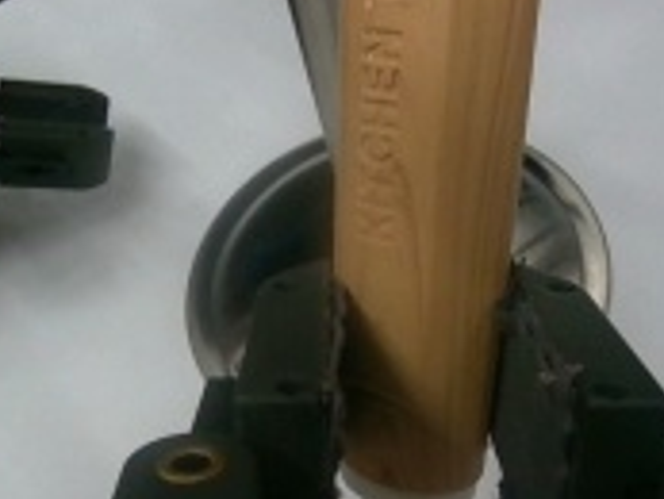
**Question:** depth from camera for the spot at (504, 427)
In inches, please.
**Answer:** About 3.7 inches from the camera.

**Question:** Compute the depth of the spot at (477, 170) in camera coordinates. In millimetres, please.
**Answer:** Looks like 91 millimetres.

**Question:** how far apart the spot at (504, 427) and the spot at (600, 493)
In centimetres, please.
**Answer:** approx 2.0 centimetres

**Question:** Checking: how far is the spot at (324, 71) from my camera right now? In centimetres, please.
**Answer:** About 22.0 centimetres from the camera.

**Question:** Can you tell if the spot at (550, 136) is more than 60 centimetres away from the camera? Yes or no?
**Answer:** no

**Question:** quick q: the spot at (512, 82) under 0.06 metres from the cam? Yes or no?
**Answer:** no

